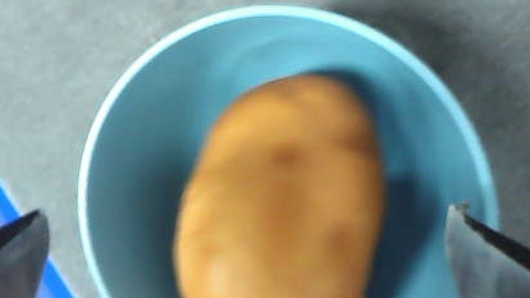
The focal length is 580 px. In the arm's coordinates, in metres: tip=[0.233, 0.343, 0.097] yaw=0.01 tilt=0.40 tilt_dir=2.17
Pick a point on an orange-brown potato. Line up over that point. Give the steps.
Orange-brown potato: pixel (281, 220)
Where the gripper would land: (272, 208)
Error right in the picture ≈ 0.002 m
Error up in the picture ≈ -0.003 m
Picture right, in the arm's axes = (cos(yaw), sin(yaw)) = (cos(0.01), sin(0.01)) = (1.000, 0.010)
Picture up, in the arm's axes = (-sin(yaw), cos(yaw)) = (-0.010, 1.000)
Move = error right * picture right + error up * picture up = 0.002 * (1.000, 0.010) + (-0.003) * (-0.010, 1.000) = (0.002, -0.003) m
Target = tip + move = (0.233, 0.343) + (0.002, -0.003) = (0.235, 0.340) m
Length of the move = sqrt(0.002^2 + (-0.003)^2) = 0.004 m
Lined up before moving (within 0.02 m)? 0.004 < 0.02, so yes
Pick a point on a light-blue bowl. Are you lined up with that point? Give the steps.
Light-blue bowl: pixel (138, 191)
Where the gripper would land: (272, 208)
Error right in the picture ≈ -0.052 m
Error up in the picture ≈ -0.003 m
Picture right, in the arm's axes = (cos(yaw), sin(yaw)) = (cos(0.01), sin(0.01)) = (1.000, 0.010)
Picture up, in the arm's axes = (-sin(yaw), cos(yaw)) = (-0.010, 1.000)
Move = error right * picture right + error up * picture up = -0.052 * (1.000, 0.010) + (-0.003) * (-0.010, 1.000) = (-0.052, -0.004) m
Target = tip + move = (0.233, 0.343) + (-0.052, -0.004) = (0.181, 0.339) m
Length of the move = sqrt((-0.052)^2 + (-0.004)^2) = 0.052 m
Lined up (within 0.02 m)? 0.052 >= 0.02, so no
